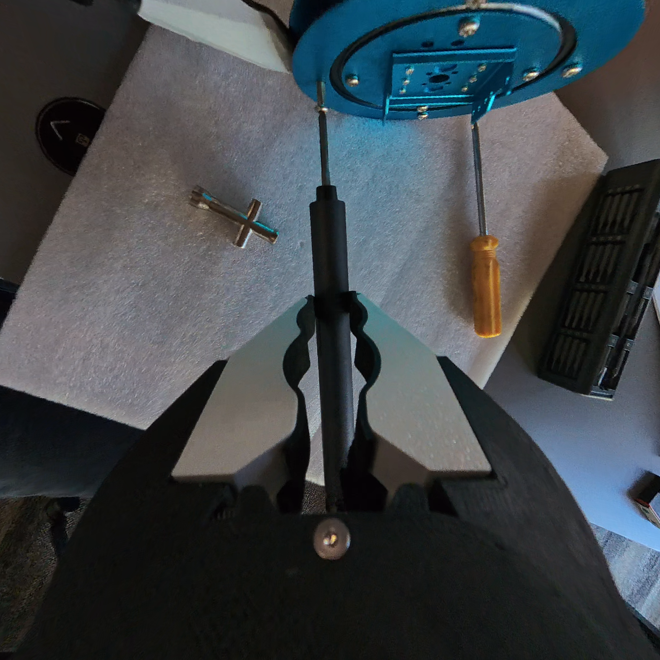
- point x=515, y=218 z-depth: 0.216 metres
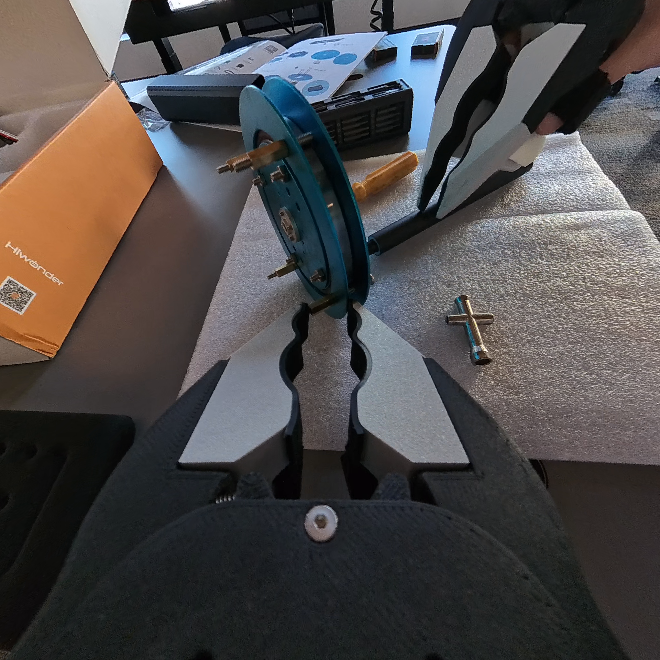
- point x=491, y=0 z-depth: 0.162 metres
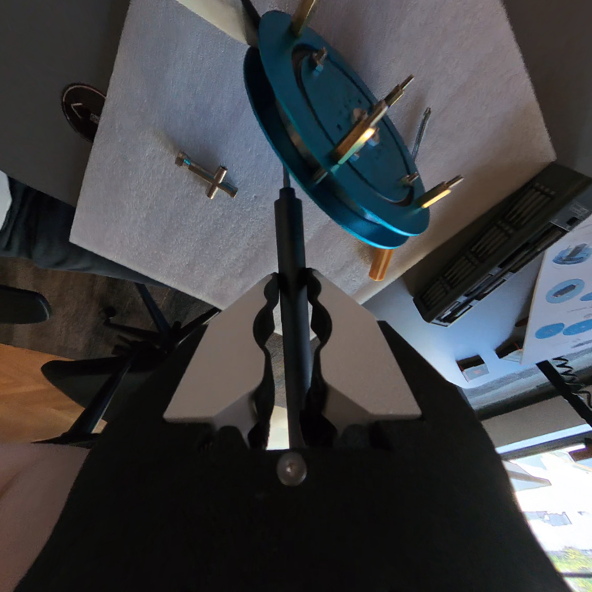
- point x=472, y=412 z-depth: 0.065 metres
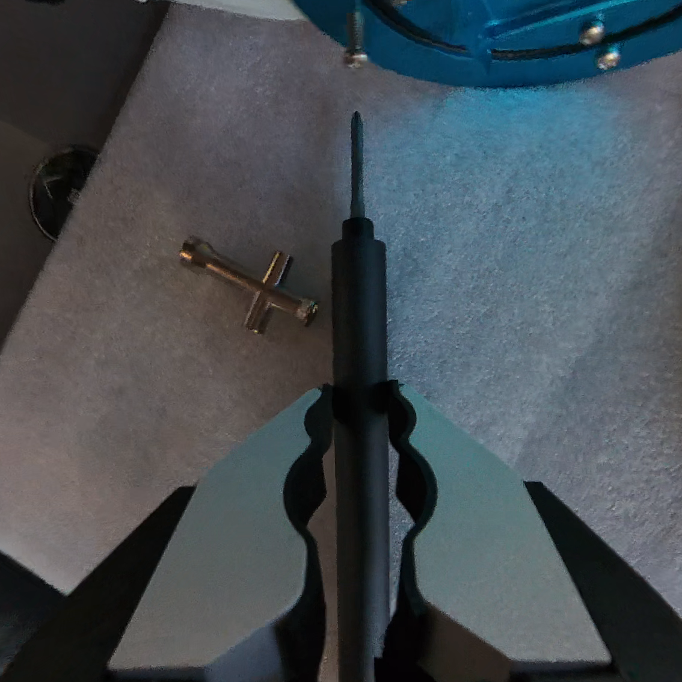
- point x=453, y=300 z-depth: 0.157 metres
